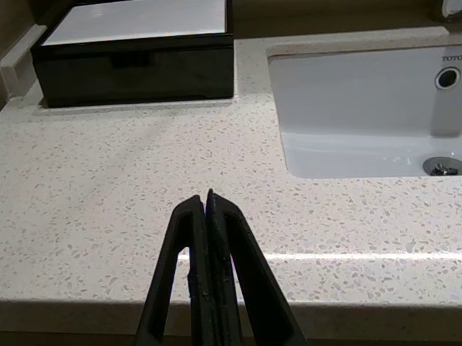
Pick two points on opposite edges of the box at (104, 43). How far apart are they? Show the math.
Real size ≈ 20.8 cm
Edge pixels: (33, 47), (233, 37)
Size in pixels = √((233 - 33)² + (47 - 37)²) = 200 px
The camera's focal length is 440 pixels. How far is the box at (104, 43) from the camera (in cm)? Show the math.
Distance from the camera = focal length · real size / size in pixels = 440 · 20.8 / 200 = 45.8 cm
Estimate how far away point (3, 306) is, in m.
0.304
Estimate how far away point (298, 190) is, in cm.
35.1
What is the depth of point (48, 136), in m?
0.457
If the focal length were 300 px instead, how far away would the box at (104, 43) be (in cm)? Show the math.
Distance from the camera = focal length · real size / size in pixels = 300 · 20.8 / 200 = 31.2 cm
